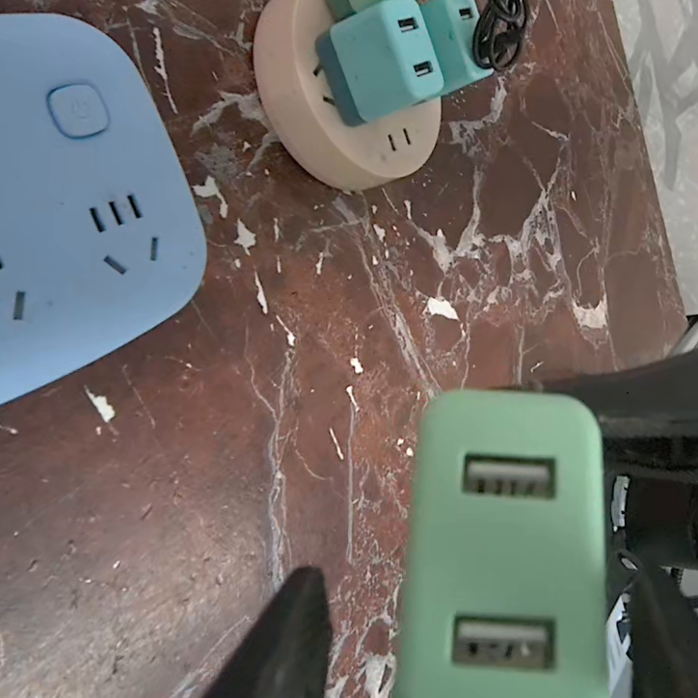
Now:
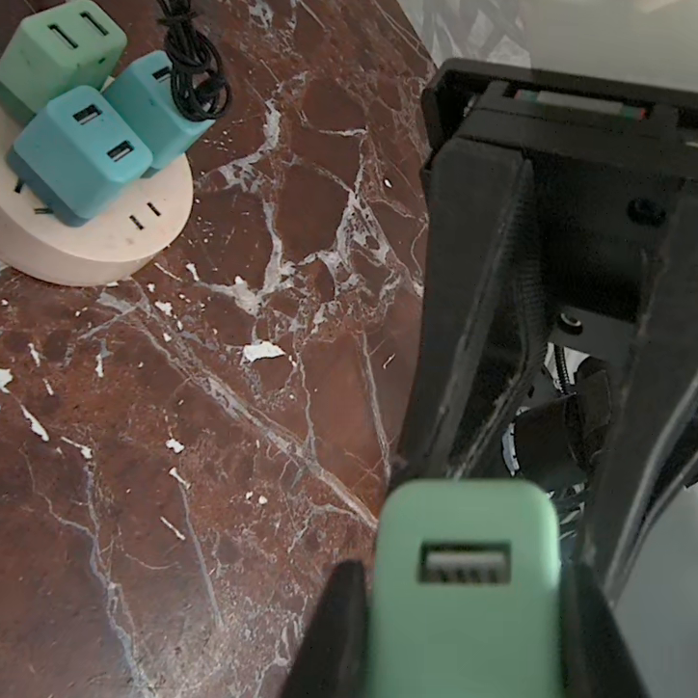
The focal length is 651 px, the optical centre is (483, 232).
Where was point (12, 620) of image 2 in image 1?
[198, 469]
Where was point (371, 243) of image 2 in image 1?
[548, 246]
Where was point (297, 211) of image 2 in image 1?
[498, 189]
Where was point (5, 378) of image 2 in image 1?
[250, 241]
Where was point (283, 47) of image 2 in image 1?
hidden
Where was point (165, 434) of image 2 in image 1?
[352, 351]
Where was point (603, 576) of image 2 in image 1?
moved
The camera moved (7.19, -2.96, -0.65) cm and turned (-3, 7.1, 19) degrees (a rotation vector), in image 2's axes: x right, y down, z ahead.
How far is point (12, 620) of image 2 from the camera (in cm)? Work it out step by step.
In image 1: (198, 469)
Lens distortion: small, but non-square pixels can throw off triangulation
Depth ≈ 24.6 cm
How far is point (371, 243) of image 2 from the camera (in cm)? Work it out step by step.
In image 1: (548, 246)
Lens distortion: small
With the camera's turn undone = (548, 246) rotated by (3, -7.1, -19) degrees = (464, 204)
Shift in x = 464 - 371 = 93 px
Pixels from centre = 464 - 483 = -19 px
Depth = (focal length · move right - pixels from centre · move ahead) / shift = (651 · 7.19 - (-19) · (-0.65)) / 93 = (4680.69 - 12.35) / 93 = 4668.34 / 93 = 50.2 cm
